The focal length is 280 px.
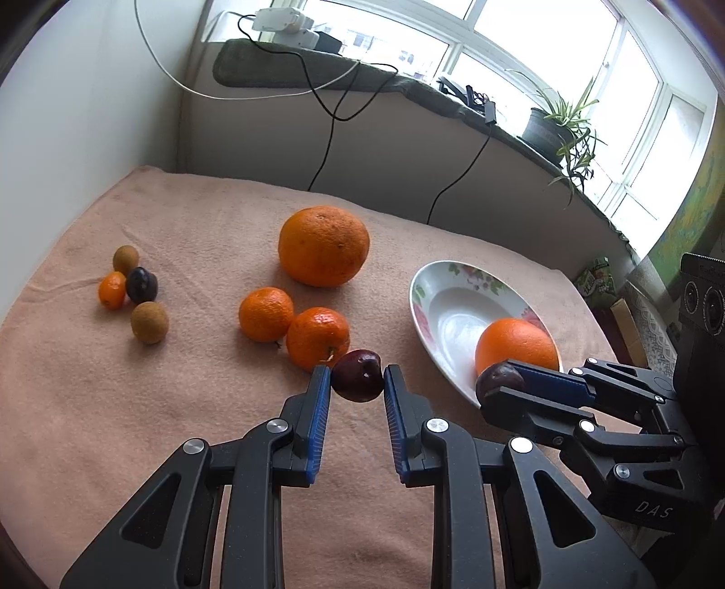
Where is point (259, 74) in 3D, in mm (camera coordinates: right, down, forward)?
(-151, -350, 304)

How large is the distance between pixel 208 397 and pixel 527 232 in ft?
2.350

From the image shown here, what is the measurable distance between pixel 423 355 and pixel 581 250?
819 millimetres

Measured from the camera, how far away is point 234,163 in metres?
0.408

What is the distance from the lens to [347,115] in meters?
0.374

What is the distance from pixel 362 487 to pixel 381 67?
0.543 meters

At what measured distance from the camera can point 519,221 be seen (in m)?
0.561

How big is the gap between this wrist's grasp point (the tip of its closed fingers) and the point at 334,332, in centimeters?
3.8

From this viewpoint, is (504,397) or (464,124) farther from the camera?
(464,124)

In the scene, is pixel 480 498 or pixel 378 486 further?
pixel 378 486

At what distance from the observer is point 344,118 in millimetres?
376

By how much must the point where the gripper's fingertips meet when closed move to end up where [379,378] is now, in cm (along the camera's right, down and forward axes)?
(1.0, -0.1, -1.3)

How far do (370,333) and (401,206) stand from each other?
36.0 cm

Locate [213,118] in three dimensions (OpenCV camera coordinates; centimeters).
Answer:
(-23.9, -30.4, 34.3)

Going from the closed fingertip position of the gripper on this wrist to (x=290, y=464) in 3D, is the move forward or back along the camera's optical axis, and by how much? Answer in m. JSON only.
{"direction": "back", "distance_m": 0.063}

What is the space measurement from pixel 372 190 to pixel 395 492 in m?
0.460

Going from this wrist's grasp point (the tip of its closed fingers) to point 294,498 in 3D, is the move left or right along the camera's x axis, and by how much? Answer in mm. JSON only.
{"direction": "left", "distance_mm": 33}

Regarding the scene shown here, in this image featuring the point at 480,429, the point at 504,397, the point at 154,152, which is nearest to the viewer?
the point at 504,397

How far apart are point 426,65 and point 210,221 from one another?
1.221m

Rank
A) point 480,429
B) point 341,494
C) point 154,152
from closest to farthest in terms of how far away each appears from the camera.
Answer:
point 341,494 < point 480,429 < point 154,152

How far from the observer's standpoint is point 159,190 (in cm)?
24.4

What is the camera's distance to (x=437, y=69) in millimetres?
869

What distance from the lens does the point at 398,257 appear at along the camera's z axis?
0.980 ft

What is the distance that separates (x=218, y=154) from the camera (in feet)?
1.285

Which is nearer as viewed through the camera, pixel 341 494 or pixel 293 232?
pixel 341 494

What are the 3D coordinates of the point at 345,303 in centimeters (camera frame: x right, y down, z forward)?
(-1.0, 0.2, 22.7)

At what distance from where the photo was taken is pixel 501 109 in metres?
0.964
